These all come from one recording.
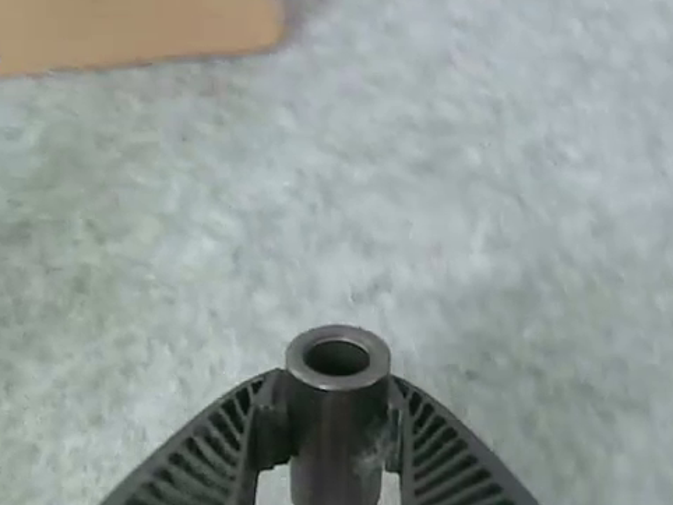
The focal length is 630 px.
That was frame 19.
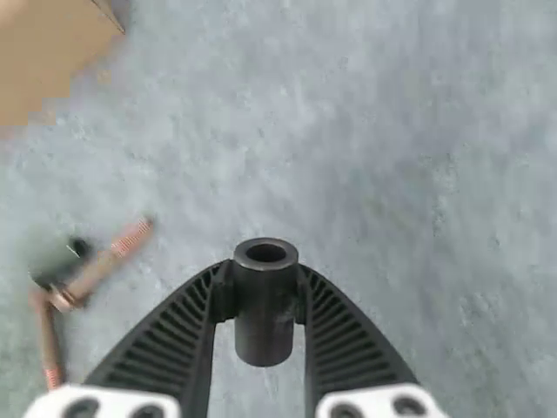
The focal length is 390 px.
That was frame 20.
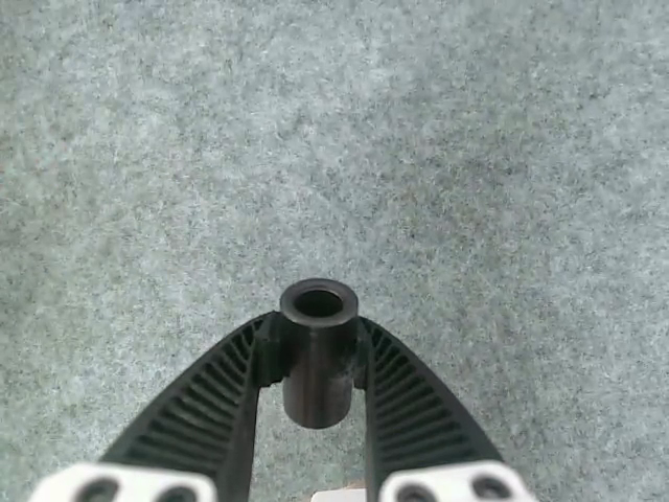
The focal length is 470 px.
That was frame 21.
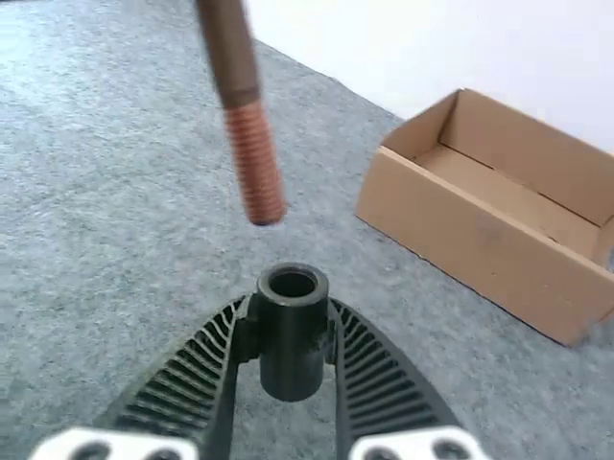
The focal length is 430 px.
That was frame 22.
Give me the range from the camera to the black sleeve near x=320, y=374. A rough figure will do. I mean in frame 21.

5 inches

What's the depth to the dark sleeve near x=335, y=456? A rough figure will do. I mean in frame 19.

5 inches

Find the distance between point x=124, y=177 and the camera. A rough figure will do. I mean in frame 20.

11 inches

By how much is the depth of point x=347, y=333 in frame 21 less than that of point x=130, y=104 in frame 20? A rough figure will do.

7 inches

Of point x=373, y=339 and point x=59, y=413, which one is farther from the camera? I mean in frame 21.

point x=59, y=413

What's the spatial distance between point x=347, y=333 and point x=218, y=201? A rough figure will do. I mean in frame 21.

6 inches

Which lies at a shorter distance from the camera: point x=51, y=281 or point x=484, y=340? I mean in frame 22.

point x=51, y=281

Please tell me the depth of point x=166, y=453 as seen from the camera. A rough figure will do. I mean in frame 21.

3 inches

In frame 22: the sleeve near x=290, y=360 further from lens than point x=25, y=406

no

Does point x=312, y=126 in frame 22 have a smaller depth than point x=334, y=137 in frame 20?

no

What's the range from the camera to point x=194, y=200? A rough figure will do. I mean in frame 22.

13 inches

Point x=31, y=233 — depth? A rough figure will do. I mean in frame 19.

11 inches

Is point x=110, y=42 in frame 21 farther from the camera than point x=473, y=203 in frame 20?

yes

